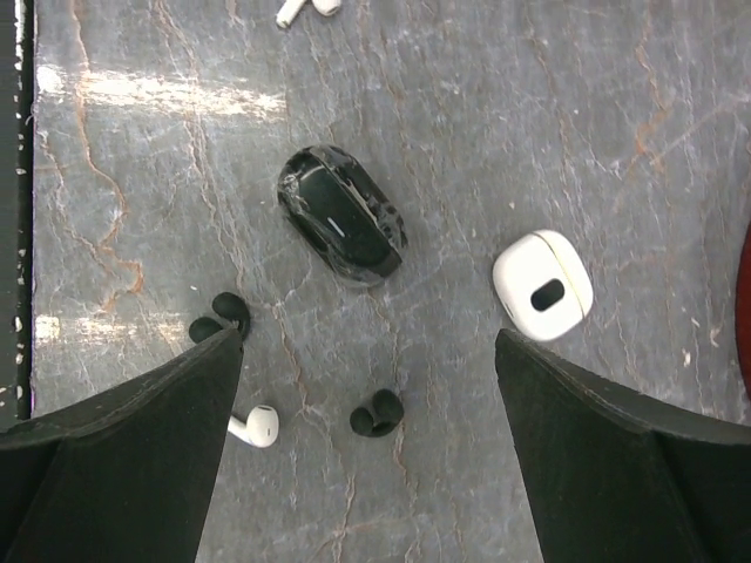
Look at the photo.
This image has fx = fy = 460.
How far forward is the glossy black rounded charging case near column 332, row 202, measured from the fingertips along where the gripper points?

I'd say 0.068 m.

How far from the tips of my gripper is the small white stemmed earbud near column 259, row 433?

Distance is 0.088 m.

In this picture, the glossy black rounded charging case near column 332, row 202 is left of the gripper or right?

Should be left.

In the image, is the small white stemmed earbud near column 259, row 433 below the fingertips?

Yes.

